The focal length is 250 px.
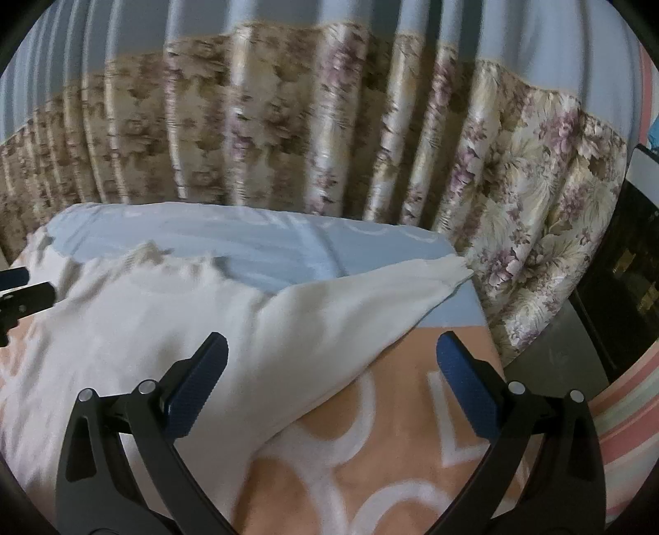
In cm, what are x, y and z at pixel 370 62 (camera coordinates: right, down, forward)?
(9.3, -46.6, 45.0)

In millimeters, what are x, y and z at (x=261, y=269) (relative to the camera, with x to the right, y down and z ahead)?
(-97, 9, 353)

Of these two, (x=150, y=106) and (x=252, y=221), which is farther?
(x=150, y=106)

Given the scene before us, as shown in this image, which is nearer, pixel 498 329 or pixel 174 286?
pixel 174 286

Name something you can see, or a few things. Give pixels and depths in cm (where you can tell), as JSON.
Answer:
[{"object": "dark appliance", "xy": [630, 268]}, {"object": "sweater", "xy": [165, 329], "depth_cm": 24.7}]

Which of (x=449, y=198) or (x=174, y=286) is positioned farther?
(x=449, y=198)

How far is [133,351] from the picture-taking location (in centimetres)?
21.4

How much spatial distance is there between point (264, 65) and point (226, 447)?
646mm

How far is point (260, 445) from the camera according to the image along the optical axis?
171 mm

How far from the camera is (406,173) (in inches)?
22.41

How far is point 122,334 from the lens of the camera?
226 mm

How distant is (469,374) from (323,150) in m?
0.551

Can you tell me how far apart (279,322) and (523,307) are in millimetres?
741

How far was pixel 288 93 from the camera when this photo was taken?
1.692 ft

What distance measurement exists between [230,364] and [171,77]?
0.674m

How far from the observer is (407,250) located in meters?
0.424

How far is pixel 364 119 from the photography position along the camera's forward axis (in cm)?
53.8

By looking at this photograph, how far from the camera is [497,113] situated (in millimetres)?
417
